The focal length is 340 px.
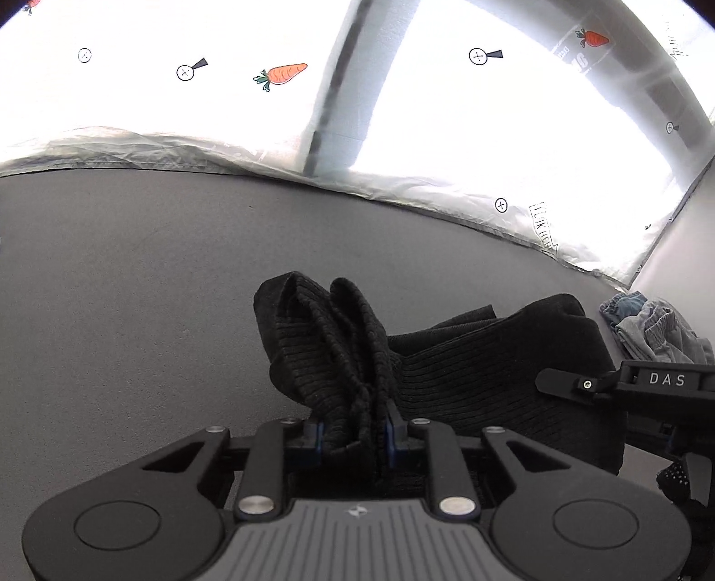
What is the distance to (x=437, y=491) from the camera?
0.062m

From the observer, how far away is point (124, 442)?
17.7 centimetres

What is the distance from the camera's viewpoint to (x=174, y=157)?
444 mm

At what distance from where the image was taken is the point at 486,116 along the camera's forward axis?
0.455 metres

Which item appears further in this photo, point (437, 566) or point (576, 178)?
point (576, 178)

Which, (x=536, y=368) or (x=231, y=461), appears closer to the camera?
(x=231, y=461)

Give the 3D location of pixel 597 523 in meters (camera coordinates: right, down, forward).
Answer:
(0.048, 0.044, 0.042)

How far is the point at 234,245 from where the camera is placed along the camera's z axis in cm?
35.9

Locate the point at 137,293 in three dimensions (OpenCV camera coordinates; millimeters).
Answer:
(-205, -3, 272)

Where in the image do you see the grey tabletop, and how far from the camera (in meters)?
(129, 291), 0.270 meters

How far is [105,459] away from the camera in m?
0.163

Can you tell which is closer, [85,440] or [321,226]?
[85,440]

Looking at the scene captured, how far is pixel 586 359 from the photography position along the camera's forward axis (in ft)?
0.609

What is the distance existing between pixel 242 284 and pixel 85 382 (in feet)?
0.580

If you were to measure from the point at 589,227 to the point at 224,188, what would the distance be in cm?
72.5

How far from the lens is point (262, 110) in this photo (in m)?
0.431

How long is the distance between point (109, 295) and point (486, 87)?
1.781ft

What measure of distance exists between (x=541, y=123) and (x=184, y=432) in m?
0.628
